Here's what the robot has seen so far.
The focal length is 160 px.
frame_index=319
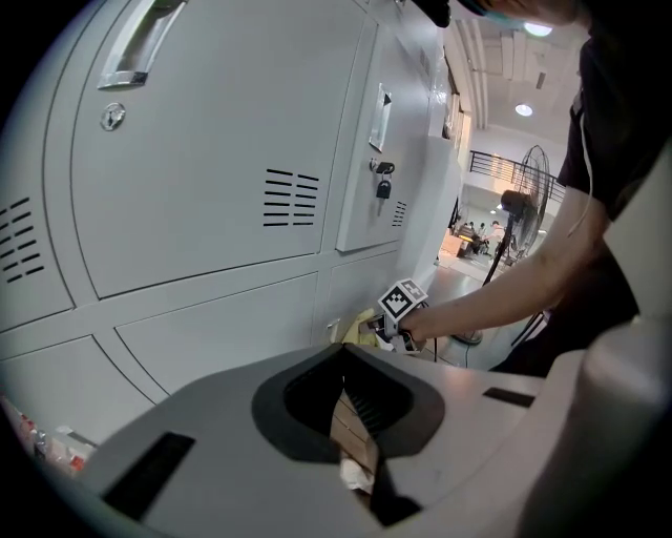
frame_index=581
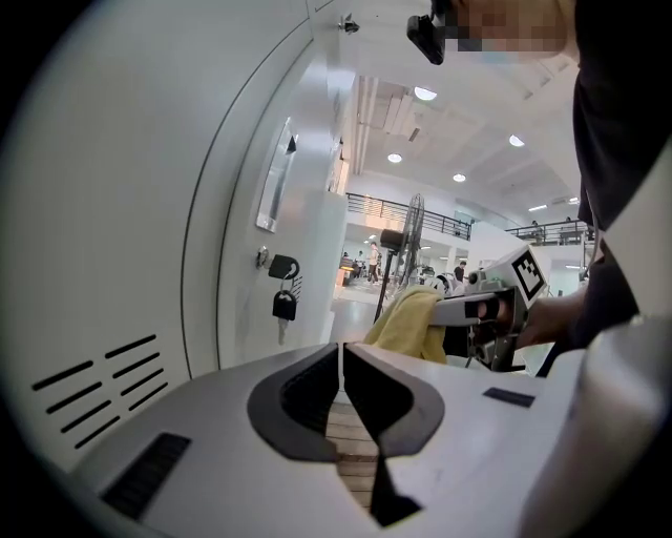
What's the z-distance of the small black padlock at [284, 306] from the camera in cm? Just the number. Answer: 13.1
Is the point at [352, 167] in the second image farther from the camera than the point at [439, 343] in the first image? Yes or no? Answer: yes
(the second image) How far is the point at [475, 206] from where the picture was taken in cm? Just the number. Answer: 452.0
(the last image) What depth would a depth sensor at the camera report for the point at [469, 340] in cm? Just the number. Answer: 16.4
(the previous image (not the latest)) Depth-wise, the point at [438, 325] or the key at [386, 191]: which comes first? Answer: key at [386, 191]
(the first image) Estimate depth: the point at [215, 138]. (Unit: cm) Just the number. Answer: 8.9
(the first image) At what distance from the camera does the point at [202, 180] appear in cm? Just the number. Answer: 9.8
